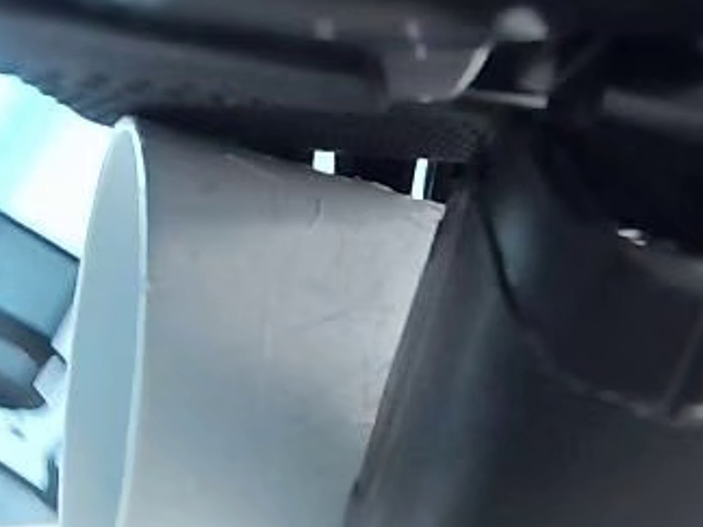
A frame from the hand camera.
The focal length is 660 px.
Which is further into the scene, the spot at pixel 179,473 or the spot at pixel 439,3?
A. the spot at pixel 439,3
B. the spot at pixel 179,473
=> B.
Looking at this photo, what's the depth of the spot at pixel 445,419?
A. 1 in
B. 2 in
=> B.
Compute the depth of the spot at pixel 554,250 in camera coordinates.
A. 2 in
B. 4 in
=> A.
